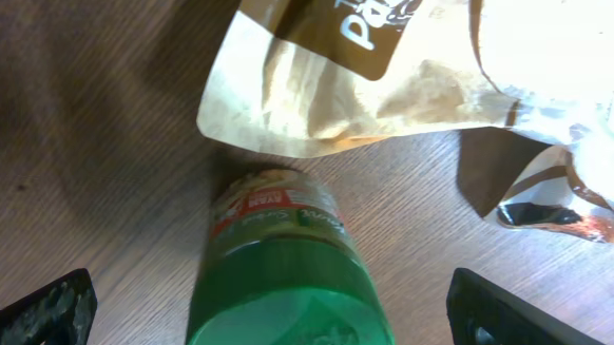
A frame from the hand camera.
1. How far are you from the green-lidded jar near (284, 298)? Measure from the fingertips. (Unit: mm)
around 4 mm
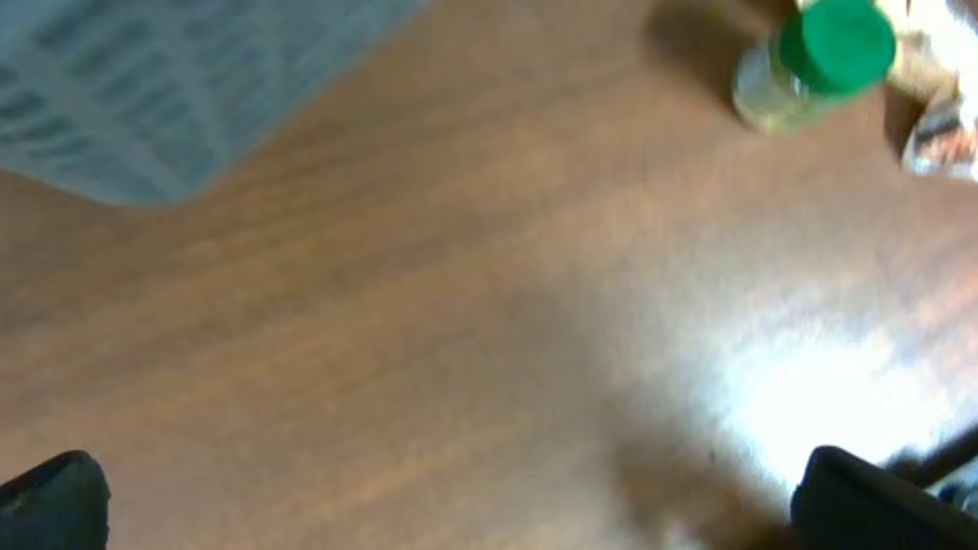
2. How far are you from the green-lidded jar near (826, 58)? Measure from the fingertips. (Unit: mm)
around 395 mm
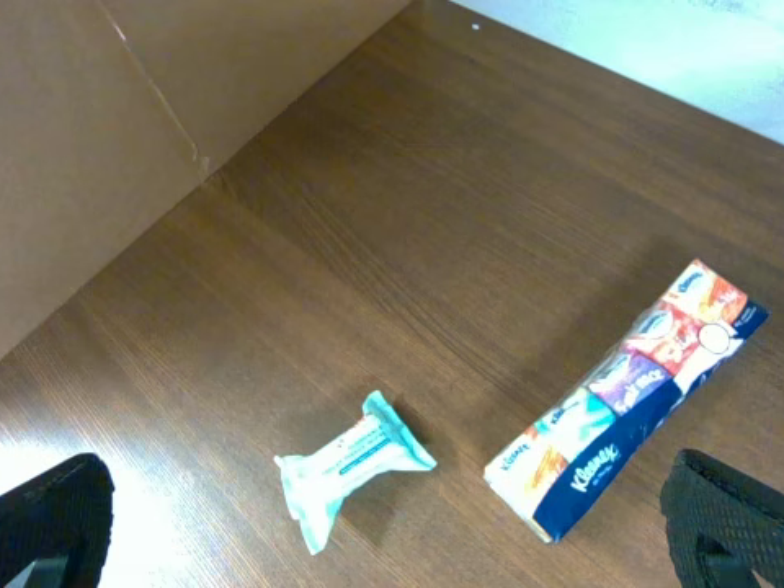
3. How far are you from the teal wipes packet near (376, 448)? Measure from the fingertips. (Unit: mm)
around 355 mm
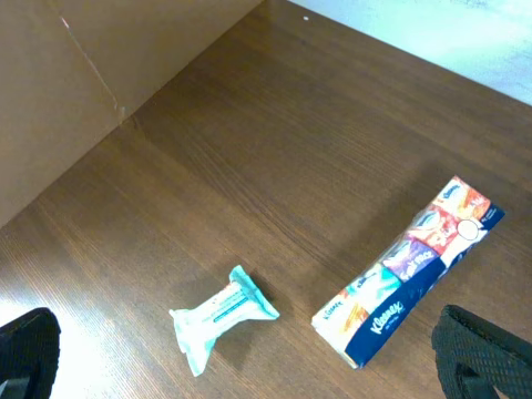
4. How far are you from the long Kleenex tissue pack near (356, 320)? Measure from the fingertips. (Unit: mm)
around 341 mm
